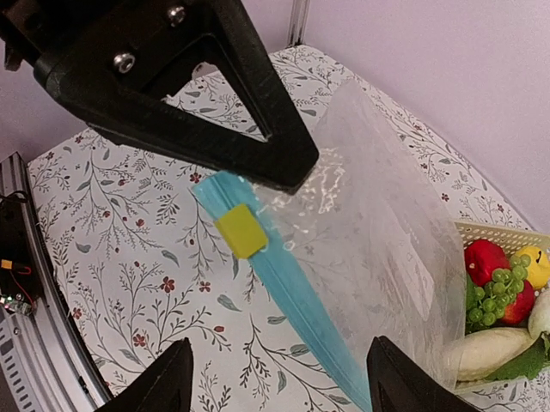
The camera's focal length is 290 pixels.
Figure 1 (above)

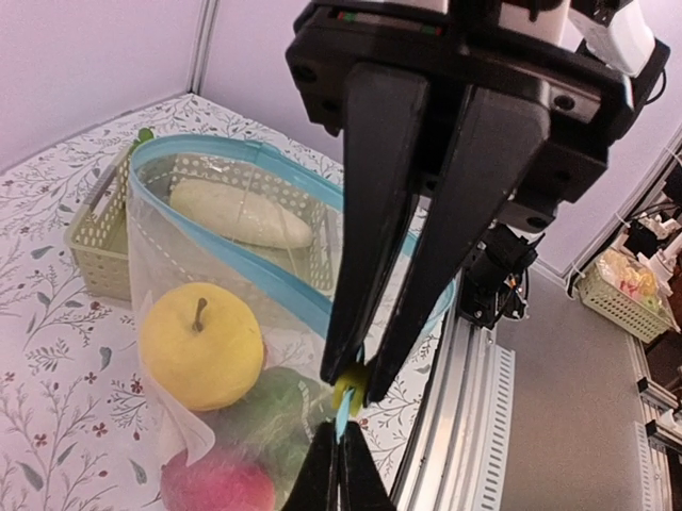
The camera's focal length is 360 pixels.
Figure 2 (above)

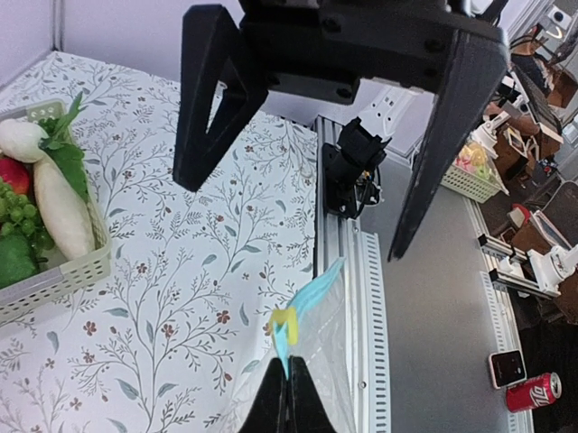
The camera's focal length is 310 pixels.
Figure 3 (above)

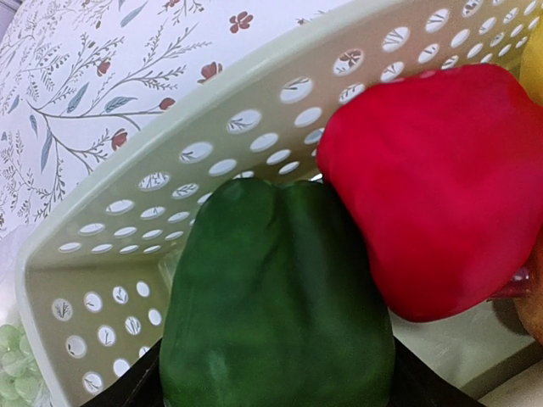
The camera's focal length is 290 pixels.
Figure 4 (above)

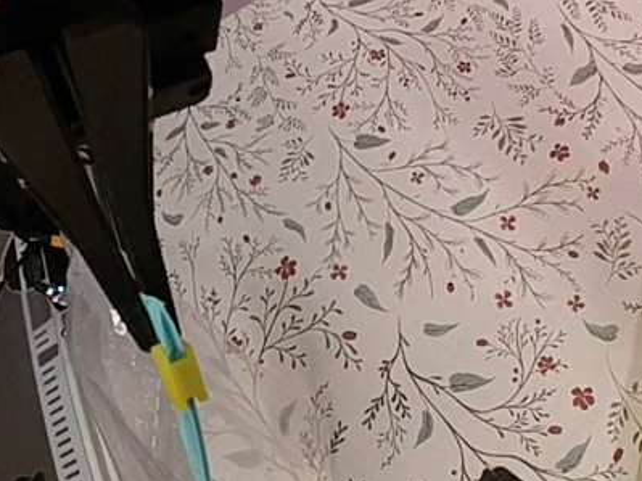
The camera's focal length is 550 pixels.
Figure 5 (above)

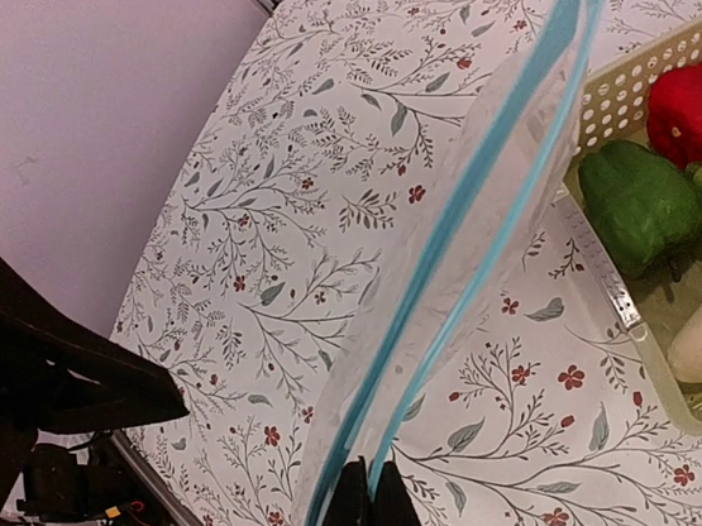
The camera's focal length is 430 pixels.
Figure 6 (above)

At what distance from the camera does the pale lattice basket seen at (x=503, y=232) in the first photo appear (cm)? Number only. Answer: 33.2
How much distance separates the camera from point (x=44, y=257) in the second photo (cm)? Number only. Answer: 34.9
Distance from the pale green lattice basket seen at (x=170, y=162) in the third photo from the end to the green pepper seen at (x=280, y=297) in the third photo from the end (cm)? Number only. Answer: 4.3
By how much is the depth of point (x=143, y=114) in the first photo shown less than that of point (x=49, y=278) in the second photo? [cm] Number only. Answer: 26.5
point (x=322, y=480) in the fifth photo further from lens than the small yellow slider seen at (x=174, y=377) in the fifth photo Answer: Yes
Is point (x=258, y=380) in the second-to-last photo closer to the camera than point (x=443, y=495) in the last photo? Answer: No
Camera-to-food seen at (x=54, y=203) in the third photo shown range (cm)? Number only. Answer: 29.7
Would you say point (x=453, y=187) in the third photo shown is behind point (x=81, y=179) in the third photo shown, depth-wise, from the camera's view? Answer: Yes
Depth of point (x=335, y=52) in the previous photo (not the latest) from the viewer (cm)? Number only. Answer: 55.1
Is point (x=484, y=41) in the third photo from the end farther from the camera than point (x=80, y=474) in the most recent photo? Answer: No
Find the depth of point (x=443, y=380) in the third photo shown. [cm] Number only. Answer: 43.1
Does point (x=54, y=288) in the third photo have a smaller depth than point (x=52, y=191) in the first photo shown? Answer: Yes
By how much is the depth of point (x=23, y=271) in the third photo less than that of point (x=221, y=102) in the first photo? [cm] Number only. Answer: 28.1
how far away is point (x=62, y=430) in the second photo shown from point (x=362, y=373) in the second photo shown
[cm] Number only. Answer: 32.5
